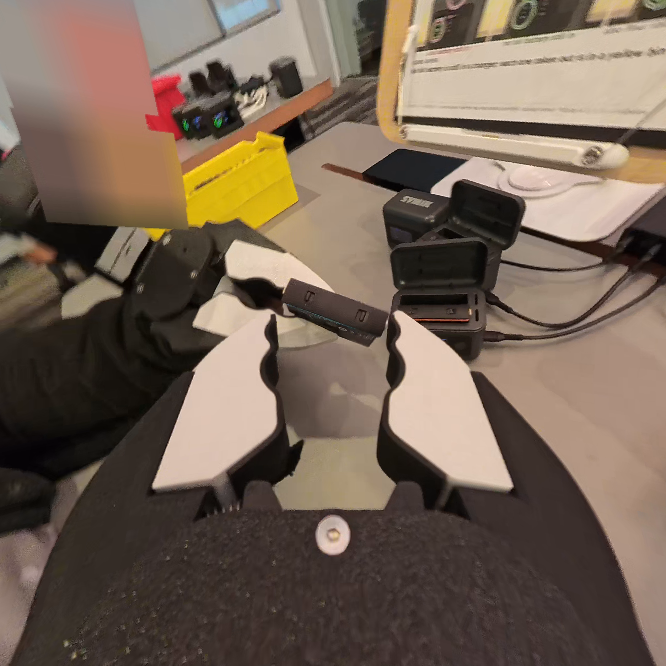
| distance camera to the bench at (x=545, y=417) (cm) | 22 |
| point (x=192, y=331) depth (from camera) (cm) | 18 |
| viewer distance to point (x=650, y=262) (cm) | 26 |
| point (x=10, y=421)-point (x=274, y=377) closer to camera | point (x=274, y=377) |
